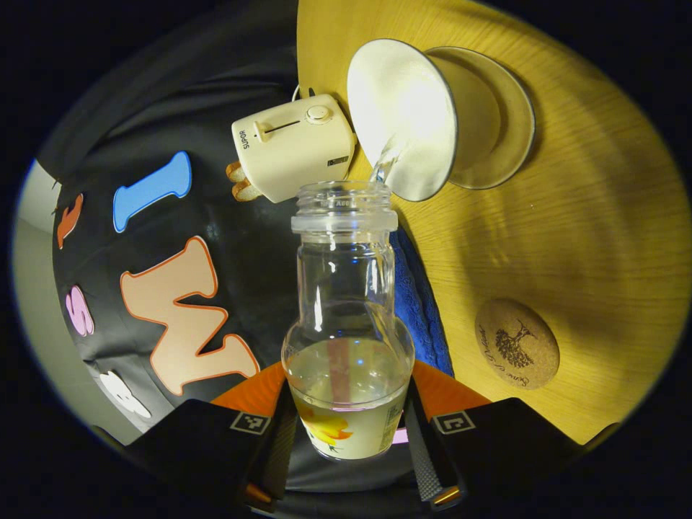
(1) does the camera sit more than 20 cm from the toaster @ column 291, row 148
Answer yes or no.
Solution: yes
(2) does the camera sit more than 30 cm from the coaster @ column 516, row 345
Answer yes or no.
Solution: no
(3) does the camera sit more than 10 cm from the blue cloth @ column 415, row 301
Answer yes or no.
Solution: yes
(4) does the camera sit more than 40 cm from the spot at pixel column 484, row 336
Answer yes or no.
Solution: no
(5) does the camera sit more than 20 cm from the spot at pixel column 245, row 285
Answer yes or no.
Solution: yes
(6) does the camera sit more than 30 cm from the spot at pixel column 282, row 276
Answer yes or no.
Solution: yes
